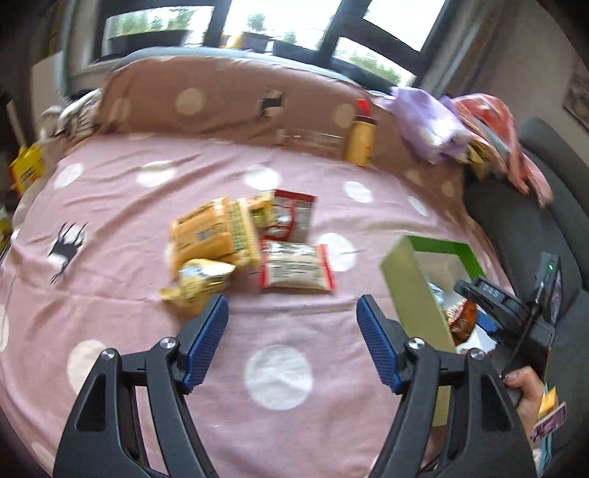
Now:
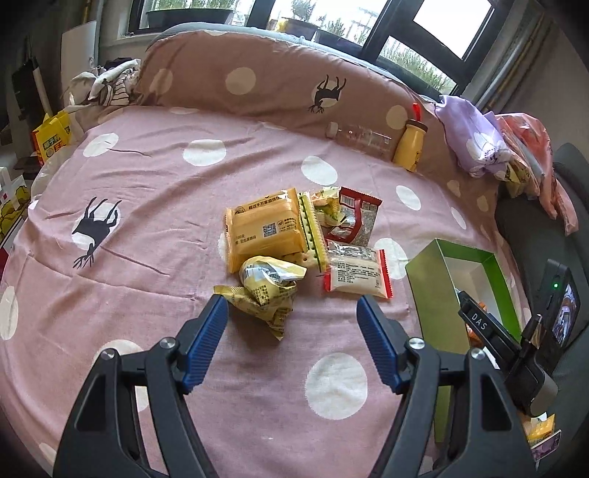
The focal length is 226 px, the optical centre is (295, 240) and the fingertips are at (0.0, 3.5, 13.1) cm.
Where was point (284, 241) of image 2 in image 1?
[215, 244]
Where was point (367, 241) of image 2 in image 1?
[304, 237]
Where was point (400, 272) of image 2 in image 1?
[346, 264]
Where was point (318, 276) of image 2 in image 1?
[253, 273]
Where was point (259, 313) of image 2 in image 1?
[192, 308]
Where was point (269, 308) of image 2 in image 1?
[197, 303]
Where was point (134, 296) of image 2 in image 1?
[98, 303]
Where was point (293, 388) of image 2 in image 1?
[234, 378]
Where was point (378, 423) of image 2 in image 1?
[329, 414]
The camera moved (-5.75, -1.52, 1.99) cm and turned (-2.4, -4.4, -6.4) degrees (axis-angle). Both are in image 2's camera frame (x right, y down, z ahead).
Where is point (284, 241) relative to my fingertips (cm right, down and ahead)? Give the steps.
Match in image 1: (215, 244)
Lens distortion: too large to triangulate
Depth ≈ 22.2 cm
Right of the camera = (x - centre x) · depth / focal length = (284 - 295) · 22.2 / 226 = -1.1 cm
Down from the camera = (y - centre y) · depth / focal length = (241 - 240) · 22.2 / 226 = 0.1 cm
From the fingertips = (right, down, depth) - fingertips = (-1.1, 0.1, 22.2) - (0.0, 3.5, 13.1) = (-1.1, -3.4, 9.1) cm
Would the fingertips close on that exact spot? no
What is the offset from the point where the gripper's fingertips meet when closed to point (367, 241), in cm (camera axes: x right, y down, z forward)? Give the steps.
Match in image 1: (304, 237)
Lens distortion: small
With the camera's turn undone = (304, 237) rotated by (2.4, 4.4, 6.4) degrees = (322, 229)
Parallax in x = 322 - 367 = -45 px
Pixels from centre = 322 - 295 = 27 px
Depth = (focal length · move right - pixels from centre · move ahead) / parallax = (226 · (-5.75) - 27 · 1.99) / (-45) = (-1299.5 - 53.73) / (-45) = -1353.23 / (-45) = 30.1 cm
Right of the camera ≈ 9.9 cm
Down from the camera ≈ 0.1 cm
From the fingertips = (right, down, depth) - fingertips = (9.9, 0.1, 30.1) - (0.0, 3.5, 13.1) = (9.9, -3.4, 17.0) cm
Would the fingertips close on that exact spot? no
